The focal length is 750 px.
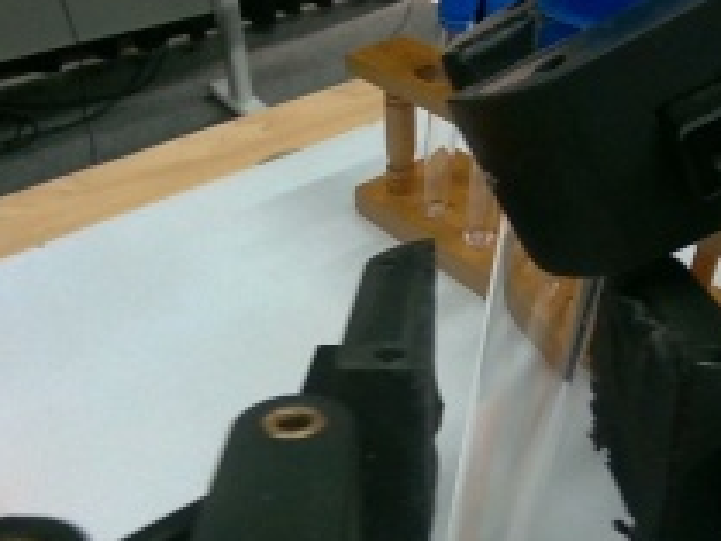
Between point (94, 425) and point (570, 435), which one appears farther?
point (94, 425)

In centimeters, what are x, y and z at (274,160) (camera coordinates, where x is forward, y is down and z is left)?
(48.2, -6.9, 5.2)

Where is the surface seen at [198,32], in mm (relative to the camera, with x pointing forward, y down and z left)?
(2290, -702, 470)

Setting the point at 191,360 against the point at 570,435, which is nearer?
the point at 570,435

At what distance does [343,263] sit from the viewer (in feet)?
1.18

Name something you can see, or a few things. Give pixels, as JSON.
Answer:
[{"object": "clear test tube", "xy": [501, 435]}]

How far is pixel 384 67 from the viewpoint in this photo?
328mm

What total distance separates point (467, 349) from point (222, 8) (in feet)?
5.27

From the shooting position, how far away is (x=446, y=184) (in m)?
0.37

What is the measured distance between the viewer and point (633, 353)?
81 mm

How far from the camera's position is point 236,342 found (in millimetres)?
320

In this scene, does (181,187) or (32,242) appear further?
(181,187)

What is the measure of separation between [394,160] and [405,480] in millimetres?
296

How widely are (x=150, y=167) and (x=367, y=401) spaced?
1.416ft

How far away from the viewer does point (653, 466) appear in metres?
0.08

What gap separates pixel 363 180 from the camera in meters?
0.42

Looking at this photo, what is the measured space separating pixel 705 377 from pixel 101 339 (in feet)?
0.97

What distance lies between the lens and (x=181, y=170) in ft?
1.57
